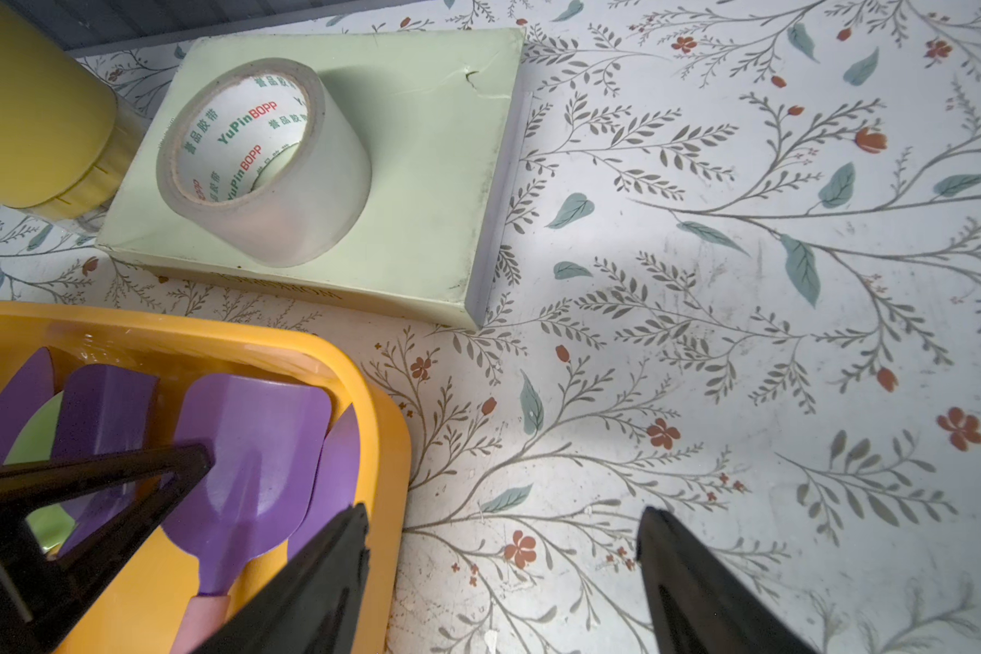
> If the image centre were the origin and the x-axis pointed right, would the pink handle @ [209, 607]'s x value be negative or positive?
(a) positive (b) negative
b
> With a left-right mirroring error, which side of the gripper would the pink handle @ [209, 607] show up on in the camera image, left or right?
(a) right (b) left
a
